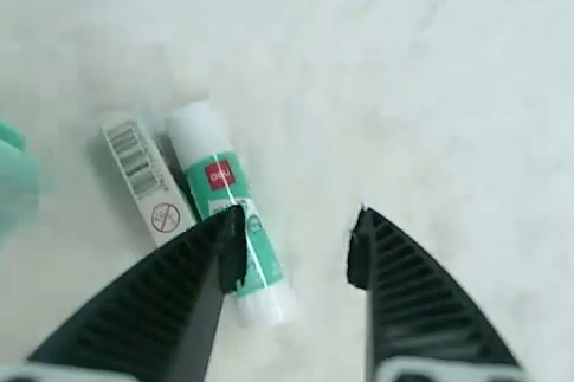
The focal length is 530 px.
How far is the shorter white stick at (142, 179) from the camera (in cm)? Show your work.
Actual size ≈ 1.6 cm
Endpoints: (127, 188), (167, 167)
Size in pixels = √((167 − 127)² + (188 − 167)²) = 45 px
Depth = focal length × actual size / size in pixels = 530 × 1.6 / 45 = 18.8 cm
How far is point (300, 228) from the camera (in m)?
0.20
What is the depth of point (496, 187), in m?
0.20
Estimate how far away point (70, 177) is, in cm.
20.5
